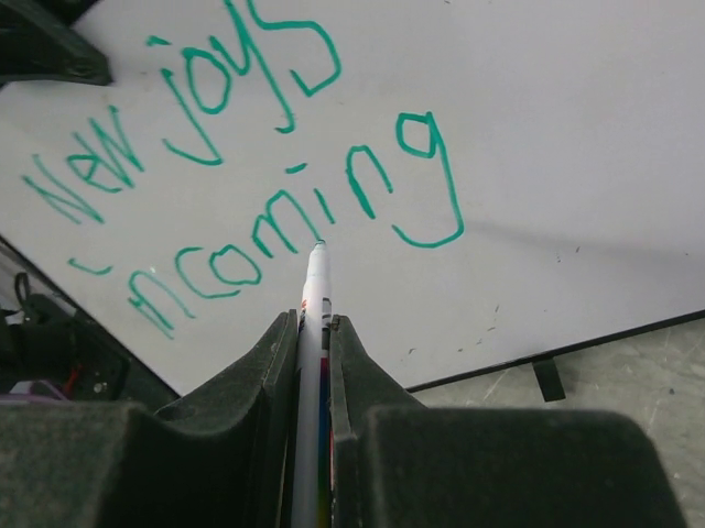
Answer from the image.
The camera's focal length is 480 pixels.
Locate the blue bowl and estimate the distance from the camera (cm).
No blue bowl in view, so I can't say.
Depth to the whiteboard at (607, 143), please. In cm, please.
roughly 22.0cm
Depth estimate for the point at (613, 404), please. In cm, please.
roughly 30.6cm
Where in the image can you see a marker?
(313, 297)
What's nearer the camera in this picture, the point at (475, 334) or the point at (426, 66)?
the point at (426, 66)
